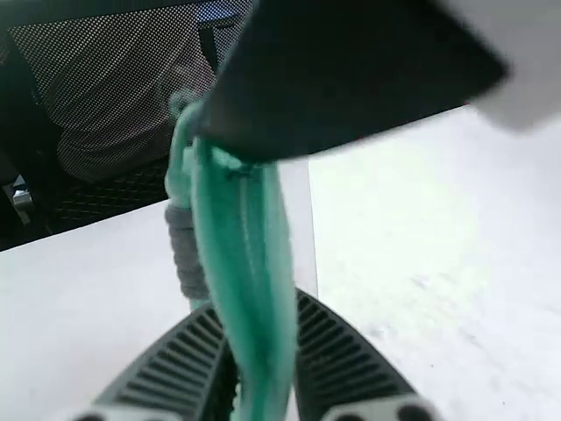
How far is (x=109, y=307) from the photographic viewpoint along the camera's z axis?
32.9cm

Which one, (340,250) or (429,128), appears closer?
(340,250)

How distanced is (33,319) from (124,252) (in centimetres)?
9.2

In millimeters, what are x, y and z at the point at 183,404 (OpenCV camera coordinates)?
(-20, 39, 80)

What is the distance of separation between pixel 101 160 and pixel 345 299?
0.581 meters

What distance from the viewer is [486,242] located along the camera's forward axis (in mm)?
358

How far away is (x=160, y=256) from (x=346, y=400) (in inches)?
12.44

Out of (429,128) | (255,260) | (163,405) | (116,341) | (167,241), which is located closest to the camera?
(163,405)

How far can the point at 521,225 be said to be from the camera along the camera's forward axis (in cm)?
37.2

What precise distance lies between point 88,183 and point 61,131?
0.336ft

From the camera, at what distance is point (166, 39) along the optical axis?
67.7 cm

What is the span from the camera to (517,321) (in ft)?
0.947

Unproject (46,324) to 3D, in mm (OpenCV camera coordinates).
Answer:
(-189, 92, 319)

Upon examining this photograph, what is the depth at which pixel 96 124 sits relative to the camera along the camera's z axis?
692 mm

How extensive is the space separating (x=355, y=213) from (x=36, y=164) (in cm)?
55.7

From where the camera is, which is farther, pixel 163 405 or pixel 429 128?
pixel 429 128

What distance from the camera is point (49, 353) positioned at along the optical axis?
297mm

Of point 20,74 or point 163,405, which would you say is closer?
point 163,405

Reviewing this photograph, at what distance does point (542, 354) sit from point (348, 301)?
0.134 m

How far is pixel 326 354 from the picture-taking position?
0.099 meters

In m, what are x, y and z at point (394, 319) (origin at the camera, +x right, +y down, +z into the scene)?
(0.085, 0.082, 0.298)

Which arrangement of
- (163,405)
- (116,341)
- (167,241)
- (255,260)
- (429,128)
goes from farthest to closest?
(429,128), (167,241), (116,341), (255,260), (163,405)

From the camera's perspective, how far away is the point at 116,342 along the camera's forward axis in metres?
0.301
